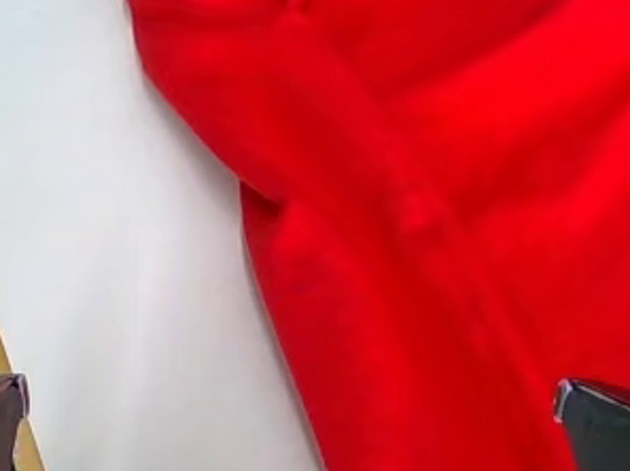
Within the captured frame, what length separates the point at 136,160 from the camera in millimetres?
252

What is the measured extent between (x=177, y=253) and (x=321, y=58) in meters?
0.073

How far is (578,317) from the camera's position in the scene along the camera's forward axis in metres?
0.204

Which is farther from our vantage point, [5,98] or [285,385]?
[5,98]

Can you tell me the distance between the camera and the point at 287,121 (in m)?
0.238

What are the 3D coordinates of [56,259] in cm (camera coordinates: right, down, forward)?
(-7.4, 0.7, 23.1)

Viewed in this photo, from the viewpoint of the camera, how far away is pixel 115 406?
0.646ft

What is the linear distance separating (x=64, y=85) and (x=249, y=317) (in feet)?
0.405

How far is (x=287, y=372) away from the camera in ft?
0.643

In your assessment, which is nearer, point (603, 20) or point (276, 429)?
point (276, 429)

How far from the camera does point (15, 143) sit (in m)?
0.267

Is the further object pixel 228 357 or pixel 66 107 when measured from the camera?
pixel 66 107

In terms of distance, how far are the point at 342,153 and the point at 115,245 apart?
68mm

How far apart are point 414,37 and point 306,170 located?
2.80 inches

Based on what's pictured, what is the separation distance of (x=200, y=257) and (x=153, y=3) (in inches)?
4.29

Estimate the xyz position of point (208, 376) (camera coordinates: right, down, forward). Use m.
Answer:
(-0.026, 0.034, 0.198)

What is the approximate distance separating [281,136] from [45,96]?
0.095m

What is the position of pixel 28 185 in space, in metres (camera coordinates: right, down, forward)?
(-0.089, -0.015, 0.253)

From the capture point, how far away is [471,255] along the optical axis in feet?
0.659

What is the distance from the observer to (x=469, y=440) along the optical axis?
0.567ft

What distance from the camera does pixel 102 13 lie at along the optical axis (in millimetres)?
305
